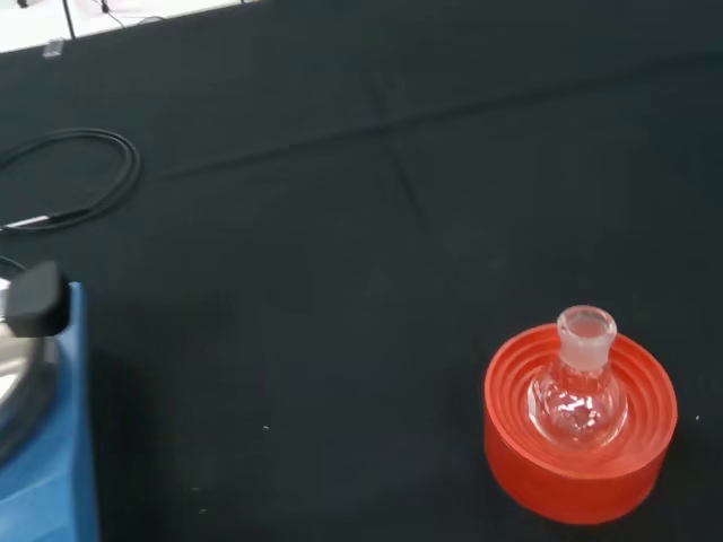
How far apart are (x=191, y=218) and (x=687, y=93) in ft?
1.486

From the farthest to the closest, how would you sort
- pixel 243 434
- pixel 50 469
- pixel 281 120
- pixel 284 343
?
pixel 281 120 > pixel 284 343 > pixel 243 434 > pixel 50 469

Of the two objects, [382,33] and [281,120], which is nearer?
[281,120]

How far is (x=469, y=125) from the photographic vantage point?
0.629m

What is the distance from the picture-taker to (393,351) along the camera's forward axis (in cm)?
45.4

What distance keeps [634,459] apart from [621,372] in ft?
0.178

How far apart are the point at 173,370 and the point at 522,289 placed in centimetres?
24.4

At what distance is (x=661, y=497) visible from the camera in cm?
36.5

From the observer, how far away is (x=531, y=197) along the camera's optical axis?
1.803ft

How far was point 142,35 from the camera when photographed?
0.837 m

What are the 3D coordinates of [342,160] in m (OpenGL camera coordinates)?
(-0.019, 0.099, -0.612)

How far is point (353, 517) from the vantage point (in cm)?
37.6

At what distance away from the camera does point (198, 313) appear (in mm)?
499

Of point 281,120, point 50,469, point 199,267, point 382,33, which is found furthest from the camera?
point 382,33

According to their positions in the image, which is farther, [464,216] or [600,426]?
[464,216]

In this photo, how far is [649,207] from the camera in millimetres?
526

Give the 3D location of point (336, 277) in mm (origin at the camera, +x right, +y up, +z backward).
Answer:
(-21, -4, -509)

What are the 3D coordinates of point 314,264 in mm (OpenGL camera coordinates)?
(-38, 6, -522)

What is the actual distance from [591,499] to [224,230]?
34.8 cm

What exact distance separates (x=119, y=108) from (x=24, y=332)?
1.403 feet

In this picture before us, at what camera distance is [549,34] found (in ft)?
2.397

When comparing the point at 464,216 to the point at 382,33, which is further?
the point at 382,33

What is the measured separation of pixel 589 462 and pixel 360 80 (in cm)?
48.2
